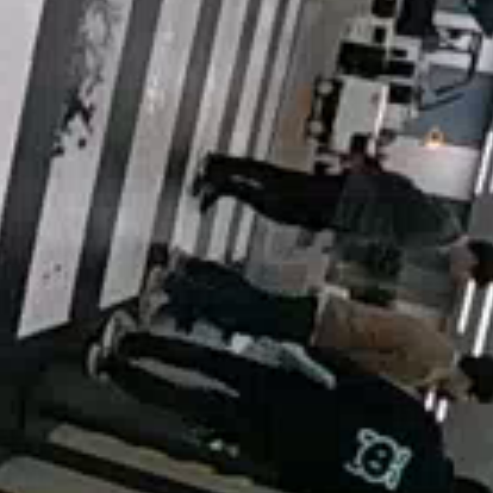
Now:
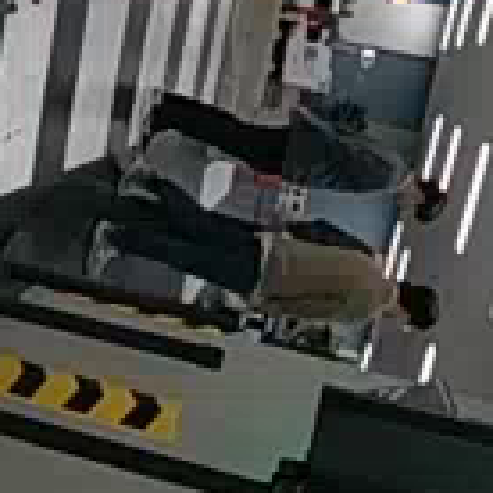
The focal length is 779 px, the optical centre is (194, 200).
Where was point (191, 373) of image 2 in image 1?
out of view
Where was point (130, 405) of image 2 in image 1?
out of view
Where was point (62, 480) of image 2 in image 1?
out of view
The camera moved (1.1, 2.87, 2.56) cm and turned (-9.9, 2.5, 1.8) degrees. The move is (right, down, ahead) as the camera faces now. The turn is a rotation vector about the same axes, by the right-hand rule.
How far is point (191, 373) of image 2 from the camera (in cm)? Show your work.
Same point in image 1: out of view, so can't triangulate
Depth by eye ≈ 263.8 cm
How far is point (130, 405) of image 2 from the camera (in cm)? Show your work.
Same point in image 1: out of view, so can't triangulate
Depth by eye ≈ 240.1 cm
